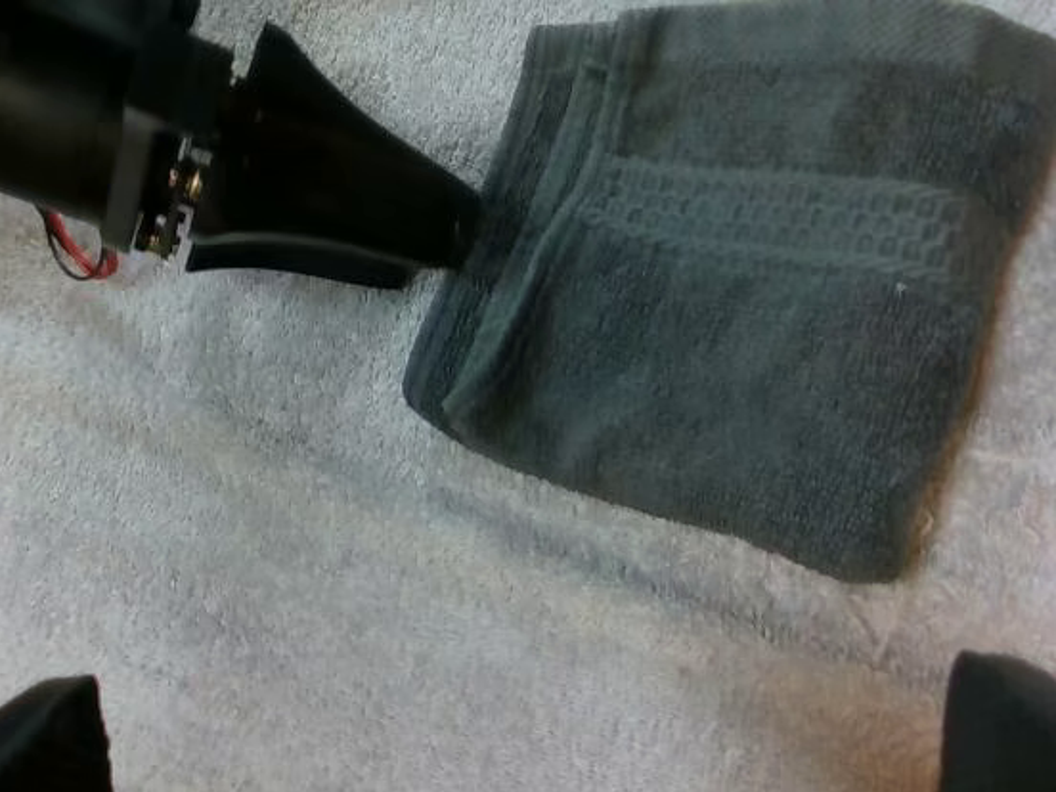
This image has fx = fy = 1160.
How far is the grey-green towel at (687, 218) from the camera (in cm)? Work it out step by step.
True size: about 16.0 cm
Opposite edges: (498, 153), (987, 321)
Size in the image = sqrt((987 - 498)^2 + (321 - 153)^2) = 517 px
Distance = focal length * true size / size in the image = 1160 * 16.0 / 517 = 35.9 cm
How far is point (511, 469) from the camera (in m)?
0.36
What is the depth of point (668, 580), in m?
0.33
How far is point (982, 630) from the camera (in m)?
0.30
